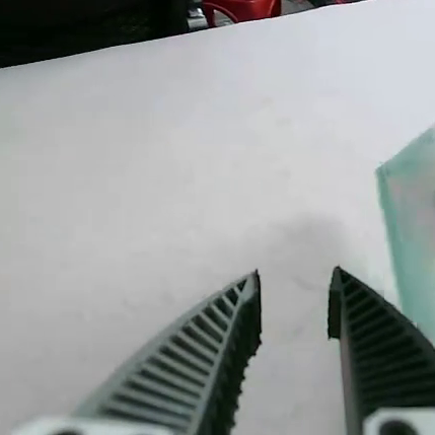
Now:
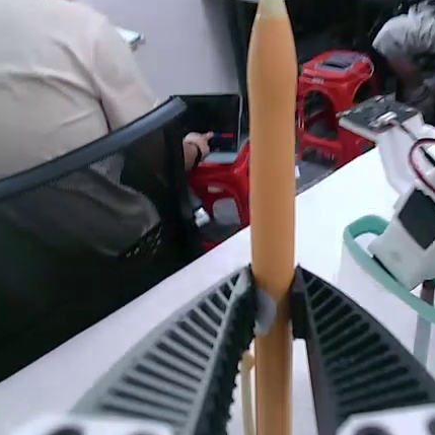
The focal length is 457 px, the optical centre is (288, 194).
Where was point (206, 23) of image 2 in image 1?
out of view
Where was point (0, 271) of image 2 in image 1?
out of view
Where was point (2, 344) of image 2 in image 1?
out of view
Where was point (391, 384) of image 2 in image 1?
on the gripper
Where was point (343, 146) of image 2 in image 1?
hidden
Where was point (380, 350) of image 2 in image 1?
on the gripper
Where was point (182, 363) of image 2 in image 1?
on the gripper
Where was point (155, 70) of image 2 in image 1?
out of view
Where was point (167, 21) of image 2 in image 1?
out of view
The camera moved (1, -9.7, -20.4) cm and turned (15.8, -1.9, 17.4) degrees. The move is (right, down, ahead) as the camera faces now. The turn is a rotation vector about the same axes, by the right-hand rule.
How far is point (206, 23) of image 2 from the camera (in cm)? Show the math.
In image 1: out of view, so can't triangulate
Estimated depth ≈ 230.0 cm
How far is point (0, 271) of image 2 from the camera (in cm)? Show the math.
In image 1: out of view, so can't triangulate
Estimated depth ≈ 64.3 cm
